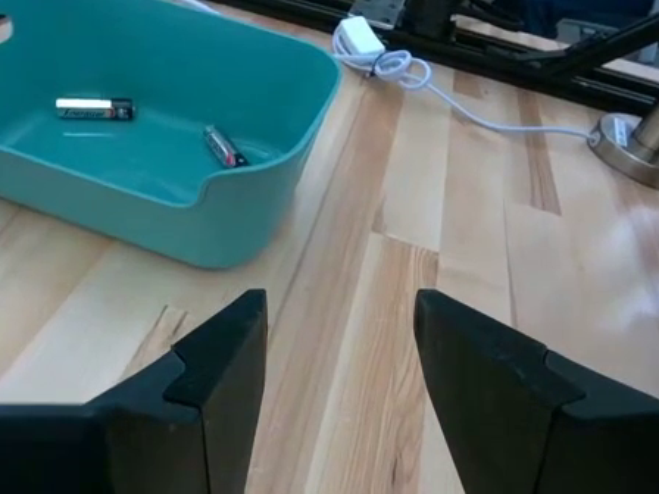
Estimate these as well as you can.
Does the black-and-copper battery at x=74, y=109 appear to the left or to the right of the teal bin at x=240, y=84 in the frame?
left

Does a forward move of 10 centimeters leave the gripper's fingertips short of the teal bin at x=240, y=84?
yes

